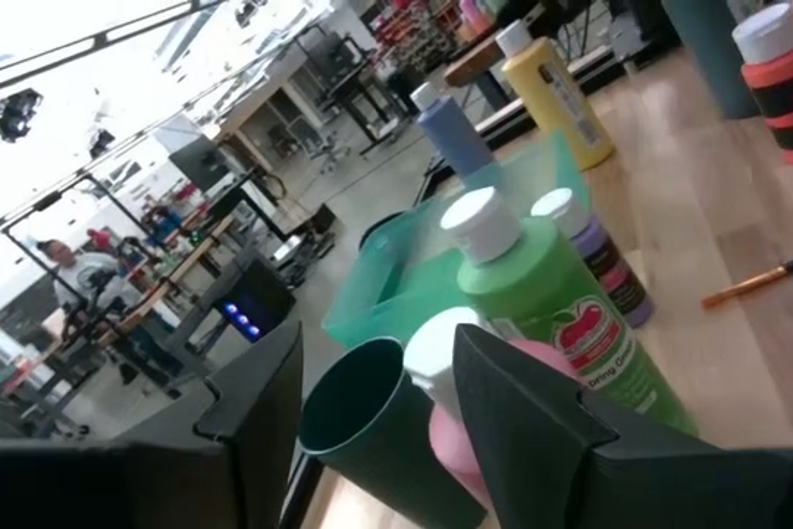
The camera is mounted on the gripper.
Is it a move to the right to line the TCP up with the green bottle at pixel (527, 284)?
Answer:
Yes
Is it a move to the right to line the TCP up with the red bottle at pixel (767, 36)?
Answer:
Yes
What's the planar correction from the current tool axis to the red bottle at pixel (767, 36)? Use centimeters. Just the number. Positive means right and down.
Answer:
[23.5, -9.0]
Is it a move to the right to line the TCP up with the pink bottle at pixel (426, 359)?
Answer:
Yes
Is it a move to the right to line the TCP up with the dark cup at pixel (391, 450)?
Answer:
Yes
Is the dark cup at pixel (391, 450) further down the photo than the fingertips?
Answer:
Yes
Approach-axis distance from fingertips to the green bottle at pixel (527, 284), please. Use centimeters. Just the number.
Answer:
7.7
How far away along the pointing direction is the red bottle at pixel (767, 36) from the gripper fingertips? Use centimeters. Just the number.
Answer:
20.9
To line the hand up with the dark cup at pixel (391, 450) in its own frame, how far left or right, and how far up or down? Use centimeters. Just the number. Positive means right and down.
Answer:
[1.3, 11.0]
